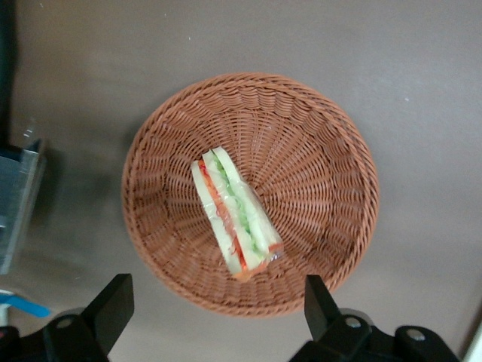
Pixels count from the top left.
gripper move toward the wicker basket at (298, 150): Right by 8 cm, up by 6 cm, forward by 20 cm
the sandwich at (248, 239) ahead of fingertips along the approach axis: 12 cm
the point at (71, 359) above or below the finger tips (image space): Below
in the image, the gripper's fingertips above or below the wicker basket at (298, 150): Below
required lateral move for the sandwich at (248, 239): Right
